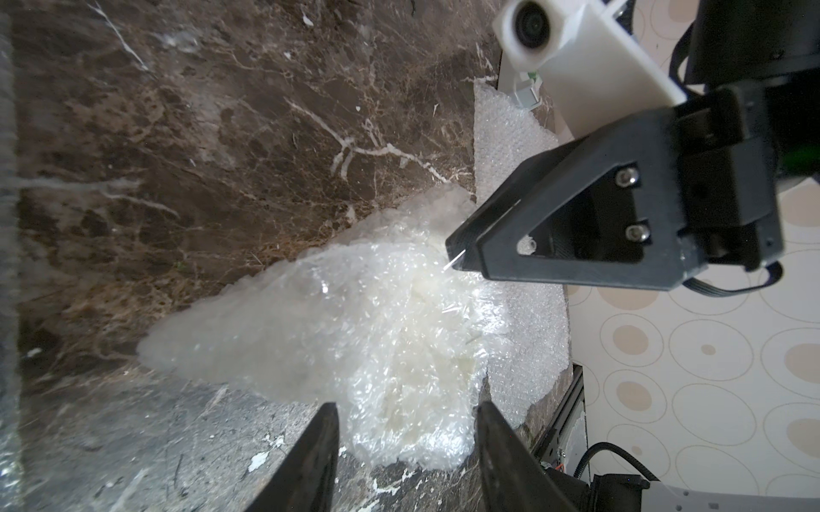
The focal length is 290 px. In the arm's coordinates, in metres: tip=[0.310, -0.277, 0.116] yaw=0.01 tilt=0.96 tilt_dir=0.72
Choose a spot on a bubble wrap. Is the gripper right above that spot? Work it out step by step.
Bubble wrap: at (525, 370)
Spot straight below the gripper: (273, 363)
Error right in the image ≈ 0.354 m
Error up in the image ≈ -0.073 m
Image right, in the arm's axes = (cos(yaw), sin(yaw)) = (cos(0.01), sin(0.01)) = (1.000, 0.010)
Image up, in the arm's axes = (-sin(yaw), cos(yaw)) = (-0.010, 1.000)
Move = error right × image right + error up × image up = 0.354 × (1.000, 0.010) + (-0.073) × (-0.010, 1.000) = (0.355, -0.069) m
New position = tip + move = (0.310, -0.277) + (0.355, -0.069) = (0.665, -0.346) m
Distance to move = √(0.355² + (-0.069)²) = 0.362 m
Lined up (within 0.02 m)? 0.362 ≥ 0.02, so no
